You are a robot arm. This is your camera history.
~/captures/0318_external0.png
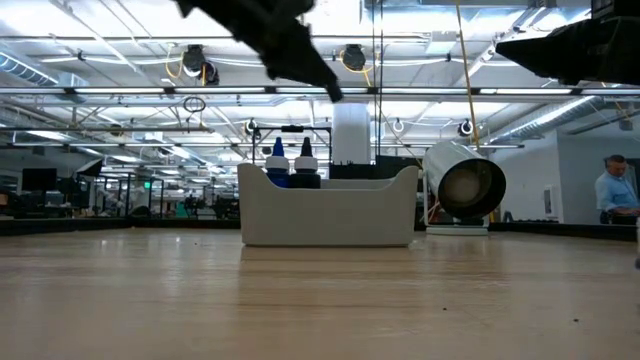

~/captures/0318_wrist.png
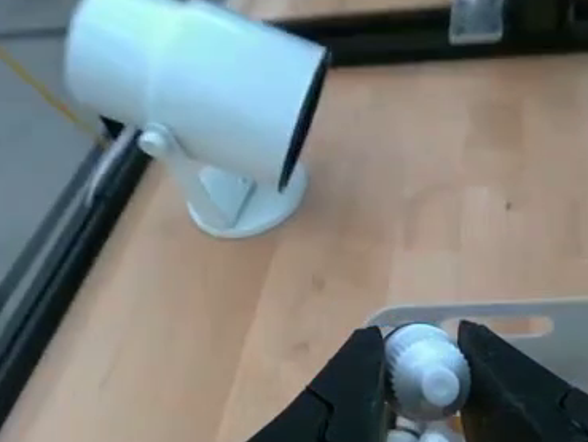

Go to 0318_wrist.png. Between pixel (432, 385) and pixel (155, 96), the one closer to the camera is pixel (432, 385).
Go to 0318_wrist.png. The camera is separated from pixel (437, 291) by 34.5 cm.
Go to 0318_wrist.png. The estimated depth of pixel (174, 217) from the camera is 46.8 cm.
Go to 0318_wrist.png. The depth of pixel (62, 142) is 218.7 cm.
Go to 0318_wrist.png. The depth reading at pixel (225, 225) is 42.4 cm.
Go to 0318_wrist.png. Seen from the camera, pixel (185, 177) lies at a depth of 38.0 cm.
